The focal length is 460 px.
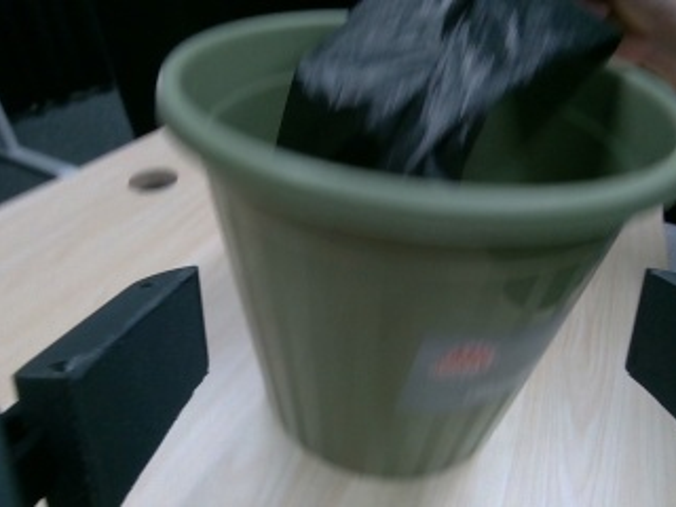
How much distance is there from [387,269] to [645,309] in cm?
7.5

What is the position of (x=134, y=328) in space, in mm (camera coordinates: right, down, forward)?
(-29, 11, 69)

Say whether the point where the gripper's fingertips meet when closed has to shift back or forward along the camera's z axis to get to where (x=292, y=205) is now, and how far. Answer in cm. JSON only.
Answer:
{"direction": "forward", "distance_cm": 2.3}

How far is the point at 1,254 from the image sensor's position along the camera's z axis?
408mm

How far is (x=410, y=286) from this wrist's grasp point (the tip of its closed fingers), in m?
0.035

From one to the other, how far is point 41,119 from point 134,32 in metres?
1.045

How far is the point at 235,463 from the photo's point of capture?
0.263 metres

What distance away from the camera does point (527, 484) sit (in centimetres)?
25.2

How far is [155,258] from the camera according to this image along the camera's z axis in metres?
0.407

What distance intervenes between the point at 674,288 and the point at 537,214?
4.9cm

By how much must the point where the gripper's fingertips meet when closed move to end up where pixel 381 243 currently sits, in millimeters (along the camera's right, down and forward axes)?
(-6, -10, 25)

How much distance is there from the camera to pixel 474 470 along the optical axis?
0.259 metres

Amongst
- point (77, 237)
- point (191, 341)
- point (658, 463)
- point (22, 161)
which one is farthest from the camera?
point (22, 161)

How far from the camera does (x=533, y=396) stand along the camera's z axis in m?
0.298

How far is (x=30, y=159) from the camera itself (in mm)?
1845

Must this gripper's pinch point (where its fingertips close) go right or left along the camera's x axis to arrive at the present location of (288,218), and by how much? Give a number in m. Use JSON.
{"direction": "left", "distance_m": 0.034}

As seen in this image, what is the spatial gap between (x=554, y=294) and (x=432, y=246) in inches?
2.21

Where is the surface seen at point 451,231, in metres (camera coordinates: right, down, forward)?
(0.031, -0.006, 0.123)

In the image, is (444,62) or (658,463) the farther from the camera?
(658,463)

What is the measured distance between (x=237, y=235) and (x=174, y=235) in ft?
0.917

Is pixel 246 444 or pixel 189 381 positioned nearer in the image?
pixel 189 381

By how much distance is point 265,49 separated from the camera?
0.832 feet

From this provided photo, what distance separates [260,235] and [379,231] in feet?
0.163

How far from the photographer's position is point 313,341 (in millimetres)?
185

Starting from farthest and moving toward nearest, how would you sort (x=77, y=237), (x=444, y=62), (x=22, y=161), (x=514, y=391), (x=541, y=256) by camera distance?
(x=22, y=161)
(x=77, y=237)
(x=514, y=391)
(x=444, y=62)
(x=541, y=256)

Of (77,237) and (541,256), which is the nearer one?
(541,256)

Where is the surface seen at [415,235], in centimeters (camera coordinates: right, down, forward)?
(2.2, -0.5, 12.8)
